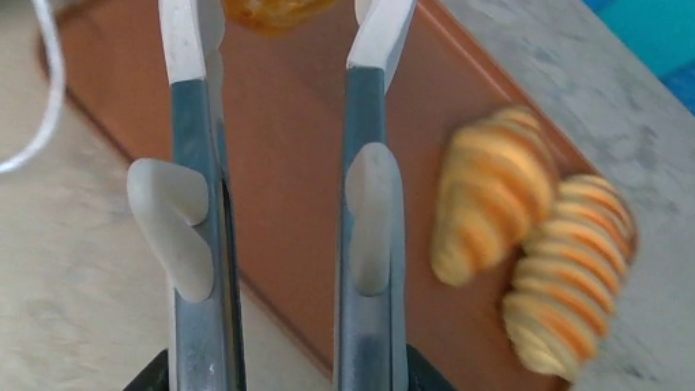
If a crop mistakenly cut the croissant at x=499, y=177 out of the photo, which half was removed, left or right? right
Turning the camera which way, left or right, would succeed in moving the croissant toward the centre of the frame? right
